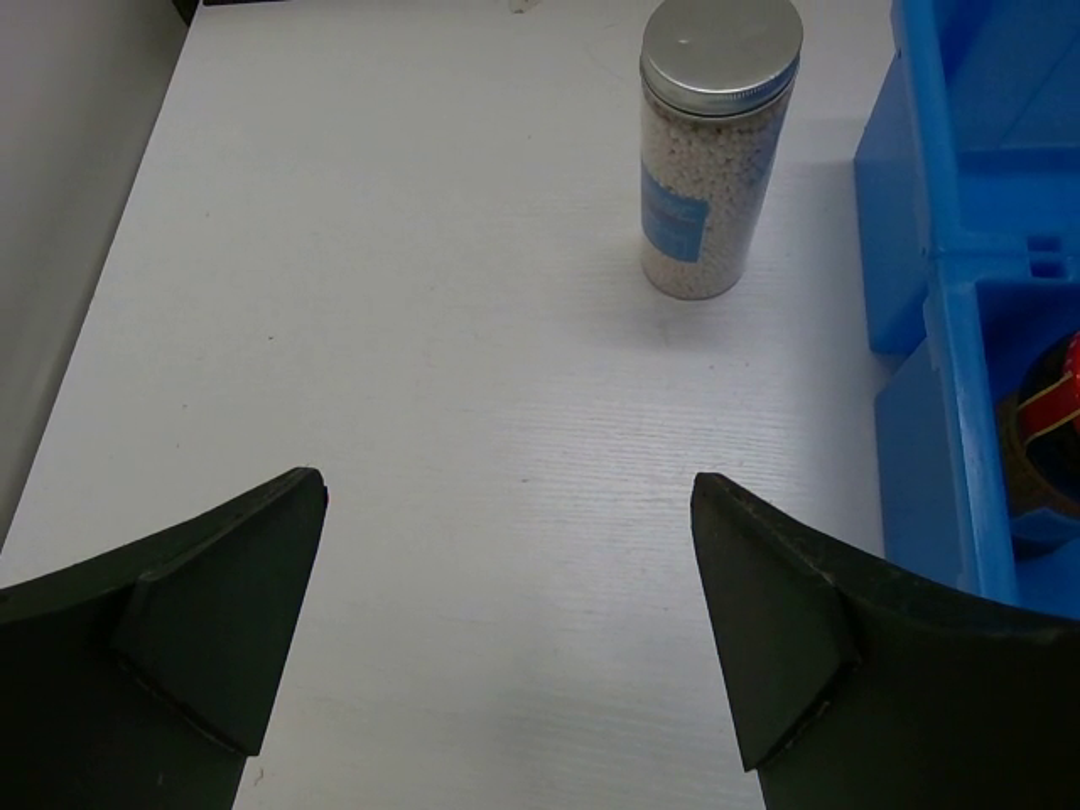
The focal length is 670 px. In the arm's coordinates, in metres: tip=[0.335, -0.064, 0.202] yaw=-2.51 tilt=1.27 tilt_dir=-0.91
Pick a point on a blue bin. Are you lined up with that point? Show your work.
Blue bin: pixel (969, 152)
Spot straight below the gripper: (561, 592)
Error right in the image: about 0.237 m
Error up in the image: about 0.237 m
Image right, in the arm's axes = (cos(yaw), sin(yaw)) = (cos(-2.51), sin(-2.51)) = (-0.807, -0.590)
Image up, in the arm's axes = (-sin(yaw), cos(yaw)) = (0.590, -0.807)
Move = error right * image right + error up * image up = 0.237 * (-0.807, -0.590) + 0.237 * (0.590, -0.807) = (-0.051, -0.331) m
Target = tip + move = (0.335, -0.064) + (-0.051, -0.331) = (0.284, -0.395) m
Length of the move = sqrt((-0.051)^2 + (-0.331)^2) = 0.335 m
Lined up (within 0.02 m)? 0.335 >= 0.02, so no
